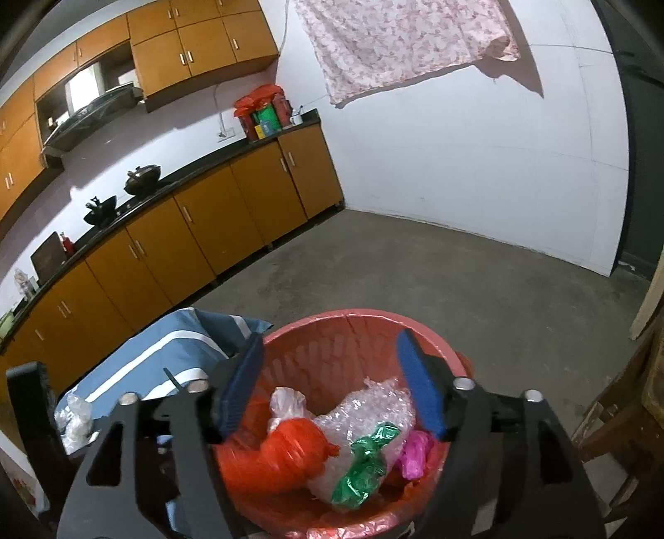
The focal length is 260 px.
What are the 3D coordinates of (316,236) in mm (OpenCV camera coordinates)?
(-108, -231, 1810)

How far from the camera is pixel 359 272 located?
4.190ft

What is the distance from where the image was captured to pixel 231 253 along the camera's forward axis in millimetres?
1633

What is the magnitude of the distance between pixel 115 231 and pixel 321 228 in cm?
145.8

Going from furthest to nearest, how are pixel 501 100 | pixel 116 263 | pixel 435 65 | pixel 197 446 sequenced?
pixel 116 263
pixel 435 65
pixel 501 100
pixel 197 446

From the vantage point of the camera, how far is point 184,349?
1.190 ft

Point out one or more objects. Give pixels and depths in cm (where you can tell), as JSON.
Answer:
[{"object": "pink scrap", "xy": [415, 452]}, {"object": "green wrapper", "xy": [365, 460]}, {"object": "orange bag", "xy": [274, 452]}, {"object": "red basket", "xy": [361, 328], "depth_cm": 32.0}]

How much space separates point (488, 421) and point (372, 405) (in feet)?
0.812

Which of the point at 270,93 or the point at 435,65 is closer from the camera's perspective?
the point at 435,65

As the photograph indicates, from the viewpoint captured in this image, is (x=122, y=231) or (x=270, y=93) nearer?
(x=122, y=231)

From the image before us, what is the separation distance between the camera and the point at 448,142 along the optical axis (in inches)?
40.36

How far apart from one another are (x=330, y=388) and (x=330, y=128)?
68.52 inches

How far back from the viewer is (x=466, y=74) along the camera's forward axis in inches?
28.36

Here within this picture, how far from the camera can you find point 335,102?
1406 mm

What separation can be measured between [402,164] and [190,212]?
131.0 centimetres

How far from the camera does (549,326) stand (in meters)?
0.624

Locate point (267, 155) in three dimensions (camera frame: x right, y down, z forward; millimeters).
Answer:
(-434, -763, 1566)

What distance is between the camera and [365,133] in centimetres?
141.9
